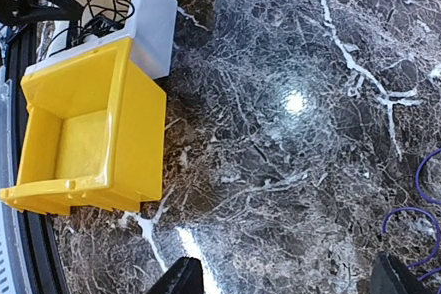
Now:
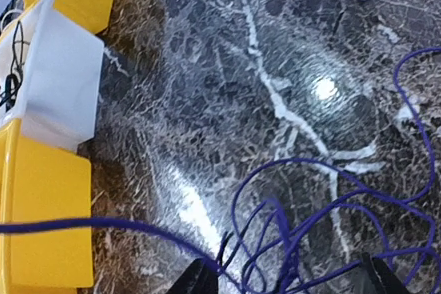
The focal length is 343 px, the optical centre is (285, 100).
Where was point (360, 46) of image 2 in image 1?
[405, 31]
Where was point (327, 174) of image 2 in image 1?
[385, 105]
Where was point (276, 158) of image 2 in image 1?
[348, 93]
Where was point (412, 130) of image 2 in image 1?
[439, 83]
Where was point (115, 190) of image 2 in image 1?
[195, 116]
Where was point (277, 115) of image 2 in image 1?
[349, 66]
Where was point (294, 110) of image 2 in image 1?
[361, 64]
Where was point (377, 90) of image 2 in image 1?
[417, 58]
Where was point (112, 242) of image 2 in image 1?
[188, 159]
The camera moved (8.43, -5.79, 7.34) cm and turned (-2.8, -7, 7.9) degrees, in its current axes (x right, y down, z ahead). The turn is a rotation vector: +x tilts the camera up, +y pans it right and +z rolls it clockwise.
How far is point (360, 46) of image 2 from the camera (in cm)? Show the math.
Same point in image 1: (405, 31)
Lens distortion: too large to triangulate
Depth by eye ~ 18.7 cm
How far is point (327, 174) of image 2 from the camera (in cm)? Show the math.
Same point in image 1: (385, 105)
Lens distortion: small
Without the rotation = (385, 105) rotated by (2.8, 7, -7.9) degrees = (431, 71)
Shift in x = 431 - 327 = 104 px
Pixels from centre = 431 - 285 = 146 px
Depth = (focal length * move right - pixels from centre * move ahead) / shift = (343 * 8.43 - 146 * 7.34) / 104 = (2891.49 - 1071.64) / 104 = 1819.85 / 104 = 17.5 cm
